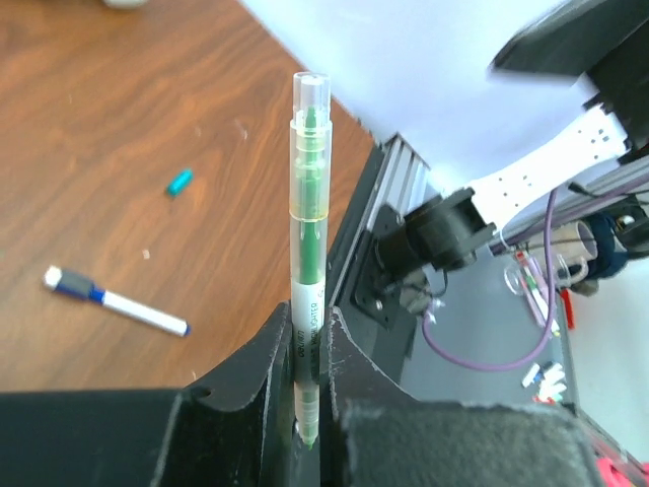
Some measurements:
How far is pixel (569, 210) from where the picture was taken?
around 701 millimetres

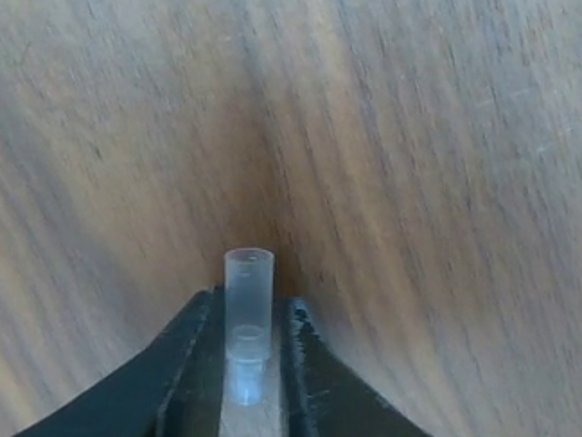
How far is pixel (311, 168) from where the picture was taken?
around 144 millimetres

